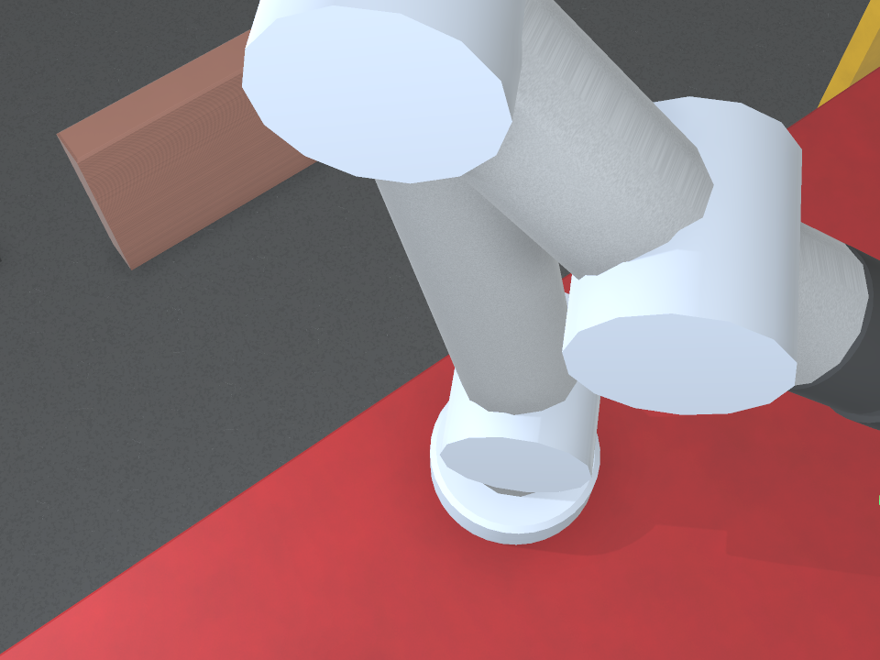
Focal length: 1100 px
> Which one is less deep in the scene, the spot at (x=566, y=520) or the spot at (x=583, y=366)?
the spot at (x=583, y=366)
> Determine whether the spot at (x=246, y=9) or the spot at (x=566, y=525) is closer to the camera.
the spot at (x=566, y=525)
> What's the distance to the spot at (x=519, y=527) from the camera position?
roughly 72.4 centimeters
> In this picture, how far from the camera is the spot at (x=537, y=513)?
roughly 72.7 centimeters
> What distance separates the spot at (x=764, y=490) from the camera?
roughly 77.0 centimeters
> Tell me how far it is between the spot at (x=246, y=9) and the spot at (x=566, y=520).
roughly 169.9 centimeters
